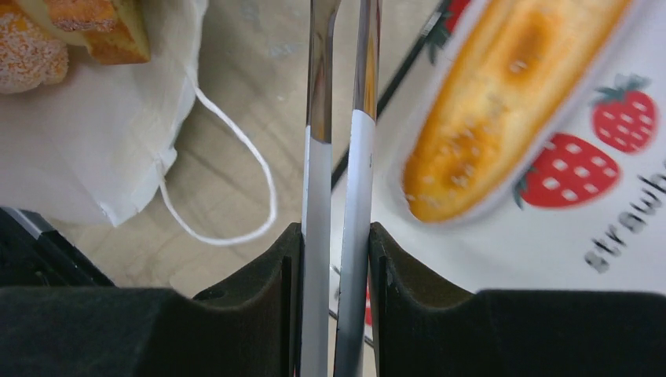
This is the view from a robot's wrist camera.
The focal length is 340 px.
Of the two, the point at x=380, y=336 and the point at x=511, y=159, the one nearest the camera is the point at x=380, y=336.
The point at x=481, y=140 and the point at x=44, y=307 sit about 176 mm from each other.
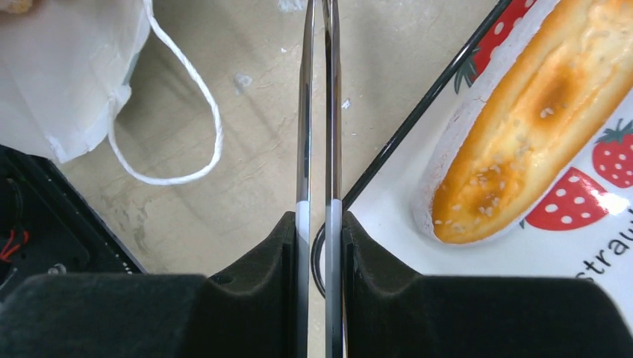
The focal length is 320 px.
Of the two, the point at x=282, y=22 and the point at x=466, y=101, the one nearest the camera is the point at x=466, y=101.
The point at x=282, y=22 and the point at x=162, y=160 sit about 150 mm from each other.
